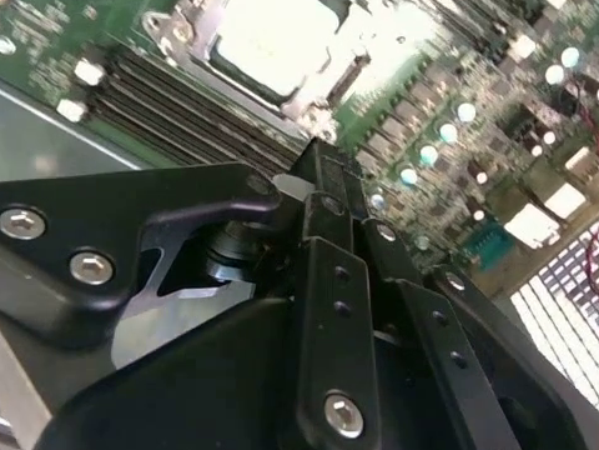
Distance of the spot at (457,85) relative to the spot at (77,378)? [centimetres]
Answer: 21.3 centimetres
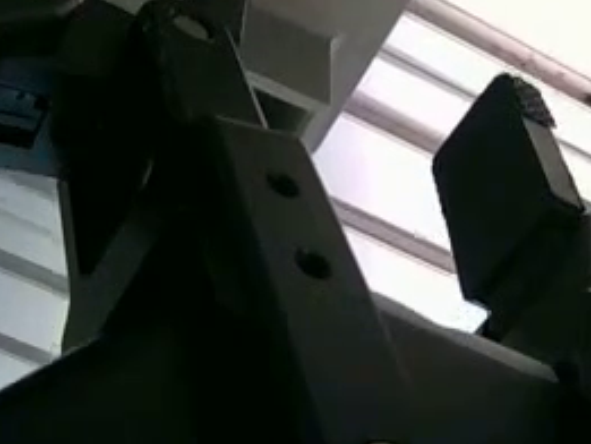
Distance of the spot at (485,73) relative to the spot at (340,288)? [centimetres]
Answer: 20.7 centimetres
